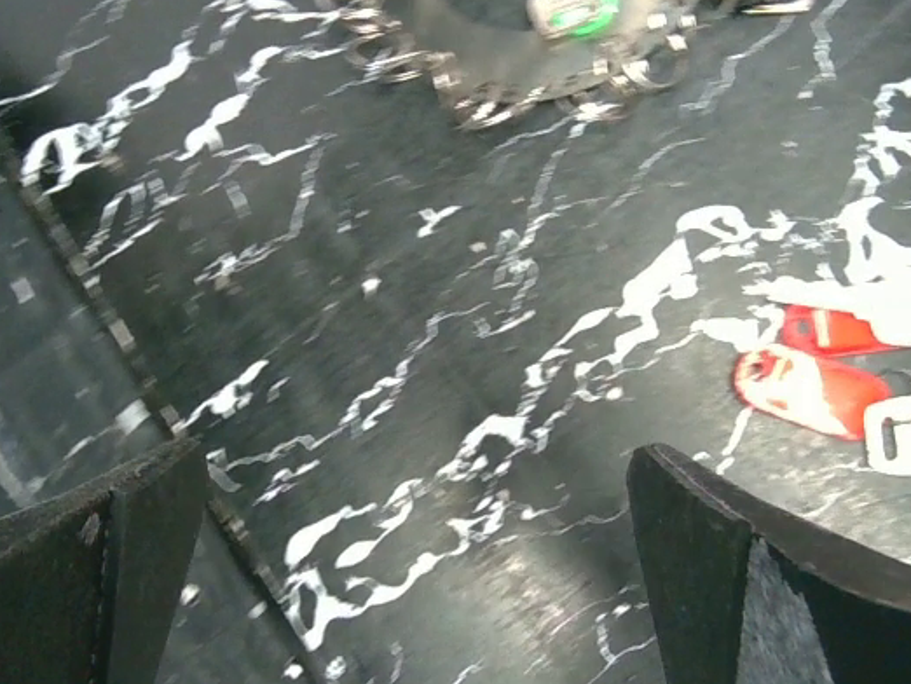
1. Could you tell me whether the red key at pixel (814, 391) would fit into a gap 1 centimetre wide?
No
2. What's the straight distance from the red key at pixel (814, 391) over to the glossy green key at pixel (573, 2), in centimetres?
16.1 centimetres
